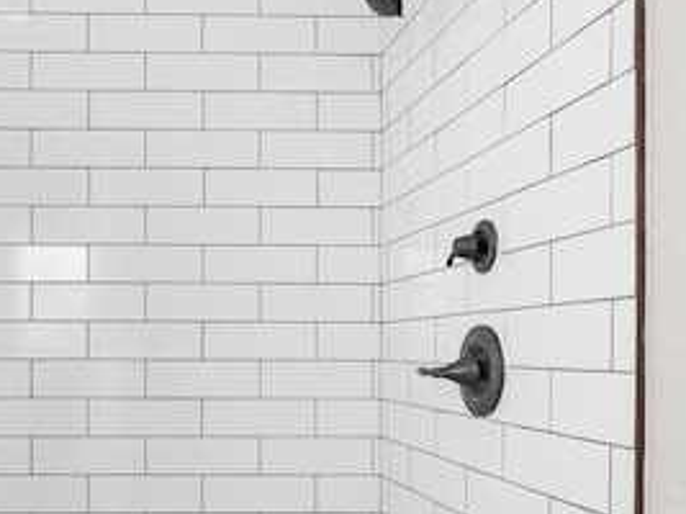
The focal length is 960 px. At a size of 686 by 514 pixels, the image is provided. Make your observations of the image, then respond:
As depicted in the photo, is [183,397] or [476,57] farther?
[183,397]

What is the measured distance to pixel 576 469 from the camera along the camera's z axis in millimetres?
1504

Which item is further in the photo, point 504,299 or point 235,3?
point 235,3

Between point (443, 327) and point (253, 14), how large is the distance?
3.34 ft

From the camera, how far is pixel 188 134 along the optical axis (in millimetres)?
2516

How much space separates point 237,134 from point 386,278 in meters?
0.54

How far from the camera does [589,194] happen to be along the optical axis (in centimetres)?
152

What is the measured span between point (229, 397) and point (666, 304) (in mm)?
1381

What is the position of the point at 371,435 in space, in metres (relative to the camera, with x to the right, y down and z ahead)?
(0.07, 0.47, 2.54)

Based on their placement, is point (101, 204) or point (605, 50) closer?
point (605, 50)

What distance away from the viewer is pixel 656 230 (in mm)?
1345

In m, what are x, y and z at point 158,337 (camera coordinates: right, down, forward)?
(-0.48, 0.21, 2.44)

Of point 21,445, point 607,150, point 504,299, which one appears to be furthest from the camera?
point 21,445

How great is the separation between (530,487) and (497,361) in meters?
0.24

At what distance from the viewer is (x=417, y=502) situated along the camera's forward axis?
7.34 feet

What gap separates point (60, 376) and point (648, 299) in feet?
5.01

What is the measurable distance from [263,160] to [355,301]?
440 millimetres

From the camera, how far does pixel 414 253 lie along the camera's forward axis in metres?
2.31

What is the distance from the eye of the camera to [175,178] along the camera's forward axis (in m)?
2.50

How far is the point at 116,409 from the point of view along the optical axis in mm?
2399

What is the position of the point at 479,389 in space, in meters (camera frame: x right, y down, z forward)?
(0.25, 0.25, 1.84)

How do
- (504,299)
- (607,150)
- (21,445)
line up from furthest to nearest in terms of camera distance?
(21,445) > (504,299) > (607,150)

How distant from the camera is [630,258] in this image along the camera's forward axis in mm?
1391
